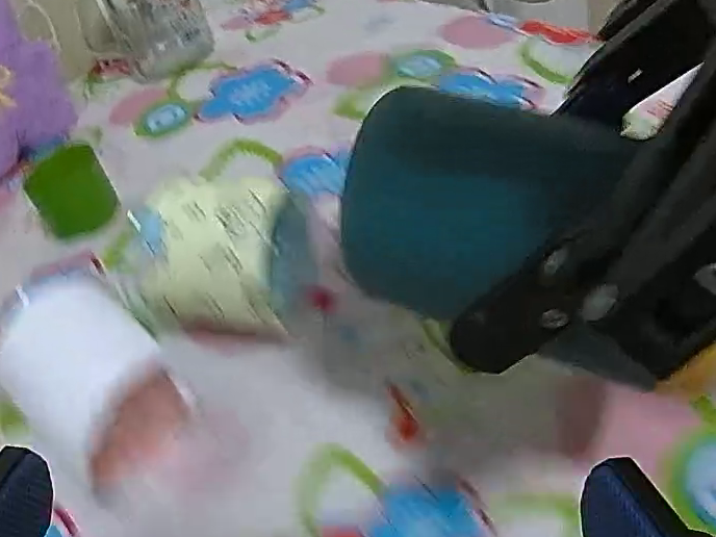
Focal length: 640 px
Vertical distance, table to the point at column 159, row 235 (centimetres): 6
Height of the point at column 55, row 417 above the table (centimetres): 5
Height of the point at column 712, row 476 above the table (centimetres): 0
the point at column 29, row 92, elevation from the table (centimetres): 5
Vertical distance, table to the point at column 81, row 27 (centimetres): 4
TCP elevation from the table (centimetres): 11
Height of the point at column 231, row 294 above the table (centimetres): 4
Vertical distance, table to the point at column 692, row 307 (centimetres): 14
